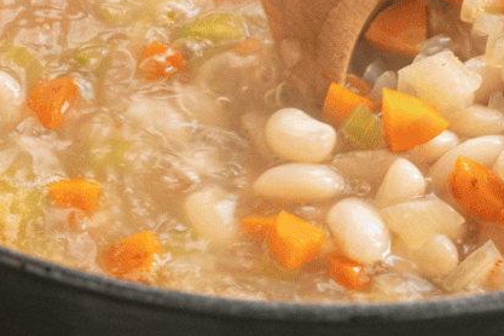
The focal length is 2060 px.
What's the depth of the diced carrot at (492, 197) in this frame?
14.0 inches
Quick one: depth of the white bean at (299, 183)?
14.1 inches
What depth does the camera see the spot at (172, 160) at?
14.6 inches
Tell me how far into the scene the spot at (108, 316) sits, measured from the camera.
11.0 inches
How far does the camera sit from the spot at (447, 177)?
14.2 inches
Find out if the spot at (318, 28) is farther than 30 inches from the camera
no
Distance from the white bean at (299, 183) to the diced carrot at (492, 197)?
1.3 inches
